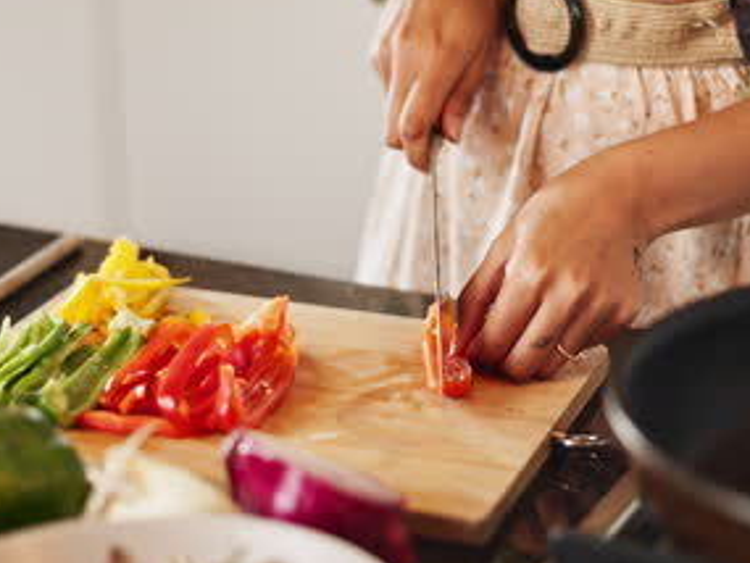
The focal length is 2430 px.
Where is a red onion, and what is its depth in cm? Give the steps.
Pixel: (319, 495)
Edge pixels: (227, 453), (411, 545)
Size in the image = √((411 − 227)² + (545 − 453)²) = 206 px
Physical size ≈ 10.0 cm
Depth = focal length × physical size / size in the image = 2430 × 10.0 / 206 = 118.0 cm
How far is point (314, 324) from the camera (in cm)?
155.0
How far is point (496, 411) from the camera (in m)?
1.424
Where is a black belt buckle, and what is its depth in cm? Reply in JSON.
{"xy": [569, 3], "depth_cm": 161.6}
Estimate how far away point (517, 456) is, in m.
1.364
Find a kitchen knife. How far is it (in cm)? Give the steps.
Pixel: (435, 238)
Edge pixels: (435, 132), (440, 390)
Size in the image = √((440 − 435)² + (390 − 132)²) = 258 px
Physical size ≈ 16.2 cm
Depth = focal length × physical size / size in the image = 2430 × 16.2 / 258 = 152.6 cm
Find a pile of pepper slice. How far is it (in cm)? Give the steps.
Pixel: (201, 377)
Edge pixels: (77, 422), (296, 345)
Size in the image = √((296 − 77)² + (422 − 345)²) = 232 px
Physical size ≈ 13.5 cm
Depth = focal length × physical size / size in the image = 2430 × 13.5 / 232 = 141.4 cm
